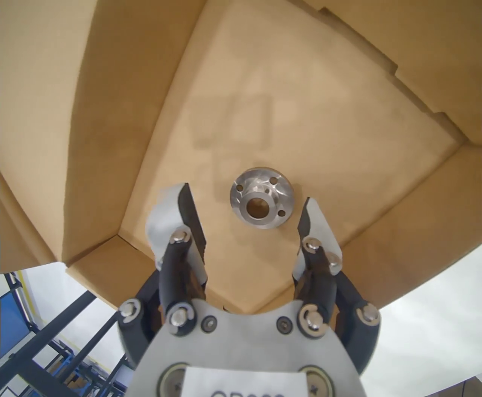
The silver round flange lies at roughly 152 mm from the camera.
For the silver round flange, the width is 51 mm.
